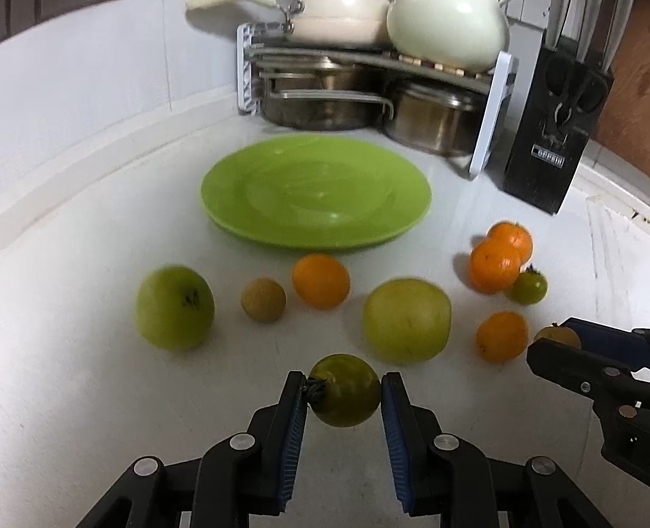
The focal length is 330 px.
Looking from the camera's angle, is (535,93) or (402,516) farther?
(535,93)

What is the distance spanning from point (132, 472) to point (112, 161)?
0.445 metres

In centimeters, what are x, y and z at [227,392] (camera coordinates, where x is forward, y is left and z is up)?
(16.4, 5.5, -7.0)

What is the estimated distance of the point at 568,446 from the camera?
5.27 inches

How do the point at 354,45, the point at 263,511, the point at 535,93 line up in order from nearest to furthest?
the point at 263,511 → the point at 535,93 → the point at 354,45

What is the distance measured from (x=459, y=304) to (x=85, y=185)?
0.461m

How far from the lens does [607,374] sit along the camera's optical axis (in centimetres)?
8.4

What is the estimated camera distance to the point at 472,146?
42.0 cm

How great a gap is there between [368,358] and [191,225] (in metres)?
0.196

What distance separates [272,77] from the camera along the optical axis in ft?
1.356

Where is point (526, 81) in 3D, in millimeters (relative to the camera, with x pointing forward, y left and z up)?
(399, -321, 313)

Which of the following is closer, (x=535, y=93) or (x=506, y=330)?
(x=506, y=330)

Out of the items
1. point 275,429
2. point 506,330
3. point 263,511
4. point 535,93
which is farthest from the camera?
point 535,93

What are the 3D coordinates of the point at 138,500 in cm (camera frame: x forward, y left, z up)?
(4.7, 4.1, -4.8)

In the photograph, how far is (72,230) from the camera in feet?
0.908

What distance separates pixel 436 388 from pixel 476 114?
372 millimetres

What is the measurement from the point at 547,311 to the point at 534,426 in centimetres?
10.6

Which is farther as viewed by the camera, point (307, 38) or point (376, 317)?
point (307, 38)

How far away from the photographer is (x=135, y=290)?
0.218m

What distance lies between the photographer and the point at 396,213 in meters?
0.276

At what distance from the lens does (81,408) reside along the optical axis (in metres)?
0.144

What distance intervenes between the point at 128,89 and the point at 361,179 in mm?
352

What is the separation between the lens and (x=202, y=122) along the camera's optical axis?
0.471 metres
